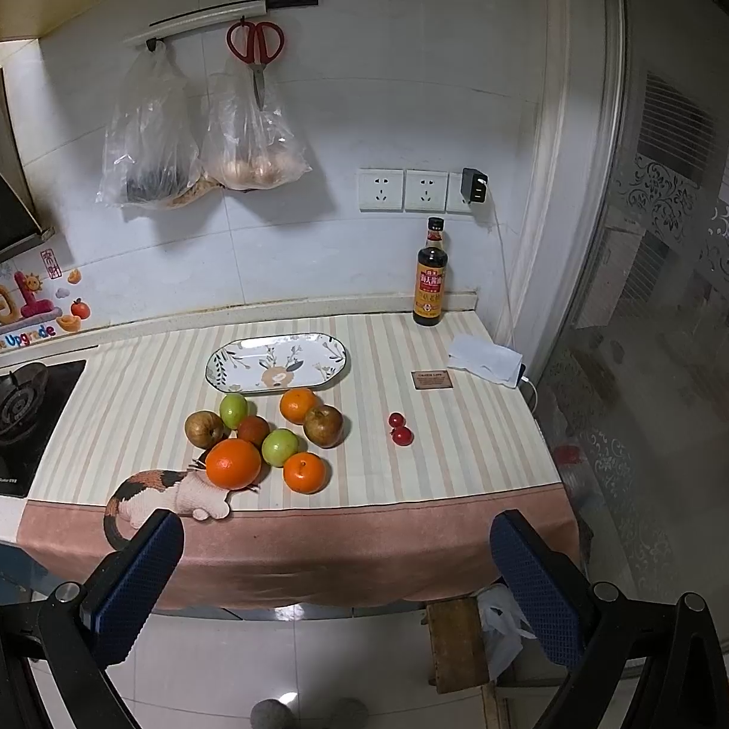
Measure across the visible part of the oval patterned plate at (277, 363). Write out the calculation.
Real size ≈ 28.6 cm
Edge pixels: (205, 372), (350, 356)
Apparent size = √((350 − 205)² + (372 − 356)²) = 146 px
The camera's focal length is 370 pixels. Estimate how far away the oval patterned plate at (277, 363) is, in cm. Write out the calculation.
Distance from the camera = focal length × real size ÷ apparent size = 370 × 28.6 ÷ 146 = 72.5 cm
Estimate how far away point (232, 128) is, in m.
0.44
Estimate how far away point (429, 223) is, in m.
0.65
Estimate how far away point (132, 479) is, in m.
0.57
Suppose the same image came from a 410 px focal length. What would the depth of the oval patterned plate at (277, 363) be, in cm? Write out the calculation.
Distance from the camera = focal length × real size ÷ apparent size = 410 × 28.6 ÷ 146 = 80.3 cm
